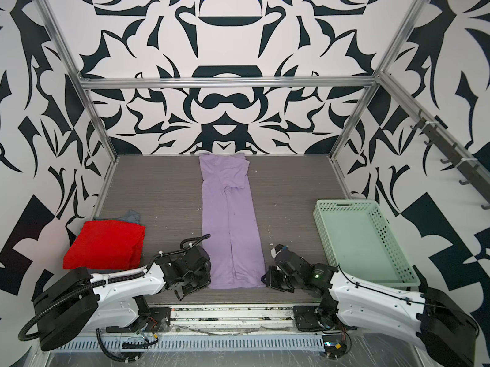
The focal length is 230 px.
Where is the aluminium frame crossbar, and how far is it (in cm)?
(360, 80), 98.2 cm
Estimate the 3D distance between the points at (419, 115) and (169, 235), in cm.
93.8
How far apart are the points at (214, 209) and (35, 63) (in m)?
0.81
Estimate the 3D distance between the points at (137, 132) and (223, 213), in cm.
59.8
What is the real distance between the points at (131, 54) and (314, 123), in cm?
86.5
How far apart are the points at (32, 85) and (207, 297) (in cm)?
89.3
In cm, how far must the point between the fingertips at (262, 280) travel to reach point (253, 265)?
6.2
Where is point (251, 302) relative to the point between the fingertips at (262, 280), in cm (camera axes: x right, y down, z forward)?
-4.8, 5.7, -4.0
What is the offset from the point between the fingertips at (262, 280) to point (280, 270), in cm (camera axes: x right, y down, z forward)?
4.2, -6.4, -7.4
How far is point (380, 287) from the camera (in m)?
0.52
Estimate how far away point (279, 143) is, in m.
1.24
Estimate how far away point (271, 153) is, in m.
1.27
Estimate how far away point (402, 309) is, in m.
0.47
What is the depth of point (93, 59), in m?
0.89
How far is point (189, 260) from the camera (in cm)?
65.7
